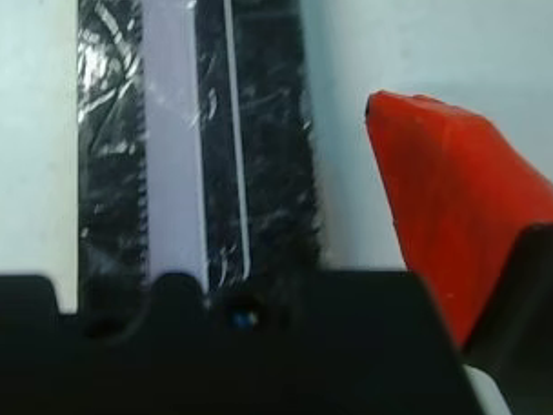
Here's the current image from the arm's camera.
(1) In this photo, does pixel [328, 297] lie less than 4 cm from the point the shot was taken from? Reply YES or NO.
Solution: NO
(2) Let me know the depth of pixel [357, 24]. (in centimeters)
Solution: Around 15.3 cm
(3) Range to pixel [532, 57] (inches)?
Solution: Around 6.1 in
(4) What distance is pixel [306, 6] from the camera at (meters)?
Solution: Around 0.153 m
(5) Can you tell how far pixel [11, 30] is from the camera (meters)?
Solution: Around 0.148 m
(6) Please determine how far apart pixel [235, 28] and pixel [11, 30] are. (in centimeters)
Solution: Around 7.4 cm
